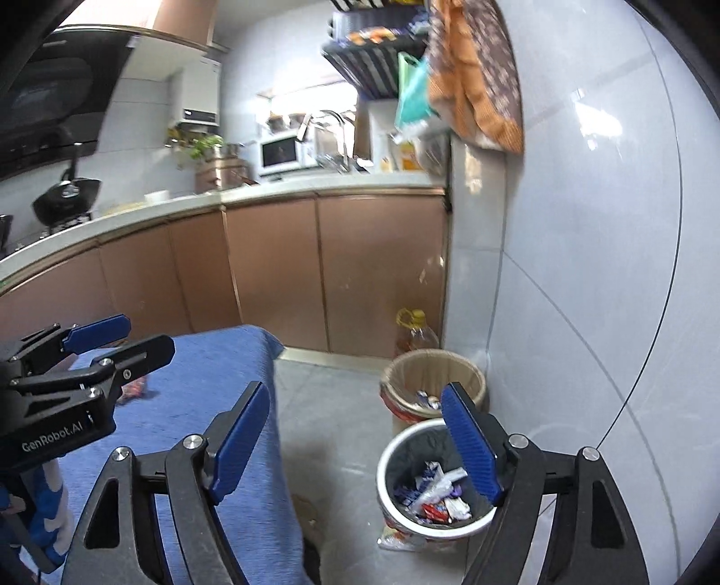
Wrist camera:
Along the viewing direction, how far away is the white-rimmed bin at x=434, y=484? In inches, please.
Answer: 19.5 inches
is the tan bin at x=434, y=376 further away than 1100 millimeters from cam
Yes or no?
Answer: no
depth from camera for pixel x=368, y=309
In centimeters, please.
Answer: 104.0 centimeters
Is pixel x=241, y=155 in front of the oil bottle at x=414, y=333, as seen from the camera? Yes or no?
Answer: no
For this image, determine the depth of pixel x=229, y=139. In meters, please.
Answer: 1.400 meters
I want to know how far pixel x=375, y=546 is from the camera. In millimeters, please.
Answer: 503 millimeters
